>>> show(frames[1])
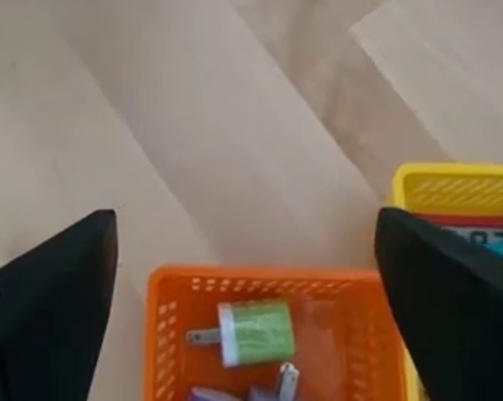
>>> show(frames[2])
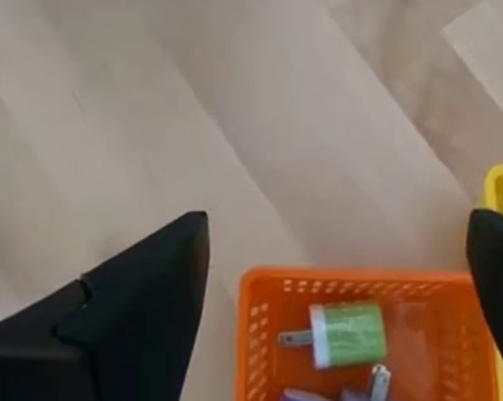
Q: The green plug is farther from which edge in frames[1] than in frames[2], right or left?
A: Right
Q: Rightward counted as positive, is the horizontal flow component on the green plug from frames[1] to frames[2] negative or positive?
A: Positive
